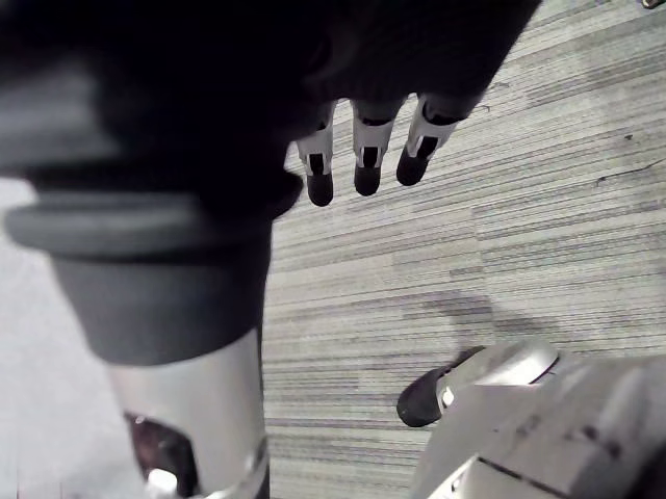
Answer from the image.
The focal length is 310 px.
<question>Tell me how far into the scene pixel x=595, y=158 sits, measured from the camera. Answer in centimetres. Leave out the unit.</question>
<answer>51.4</answer>
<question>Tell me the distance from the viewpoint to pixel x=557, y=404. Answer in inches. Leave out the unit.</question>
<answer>6.8</answer>
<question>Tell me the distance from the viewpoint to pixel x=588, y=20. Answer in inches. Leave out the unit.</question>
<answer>21.4</answer>
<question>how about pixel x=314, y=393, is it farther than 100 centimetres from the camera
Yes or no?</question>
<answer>No</answer>
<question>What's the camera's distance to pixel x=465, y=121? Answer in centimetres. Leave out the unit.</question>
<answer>61.1</answer>
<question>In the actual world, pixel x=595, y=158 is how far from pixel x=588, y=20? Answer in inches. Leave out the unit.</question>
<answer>10.4</answer>
